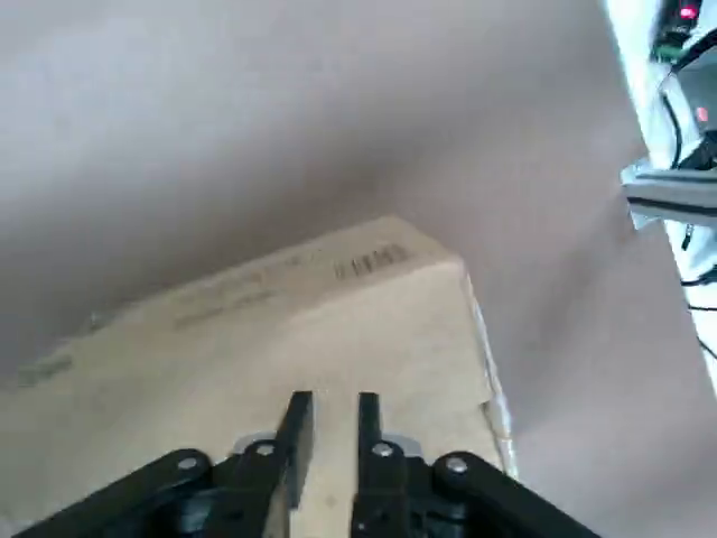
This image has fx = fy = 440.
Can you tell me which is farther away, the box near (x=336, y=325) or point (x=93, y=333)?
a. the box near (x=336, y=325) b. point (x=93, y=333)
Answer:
b
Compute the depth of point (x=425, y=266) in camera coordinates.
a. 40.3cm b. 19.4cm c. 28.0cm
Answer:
c
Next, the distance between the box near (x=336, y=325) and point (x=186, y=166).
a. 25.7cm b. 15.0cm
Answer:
a
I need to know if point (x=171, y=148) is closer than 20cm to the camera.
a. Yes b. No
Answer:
b
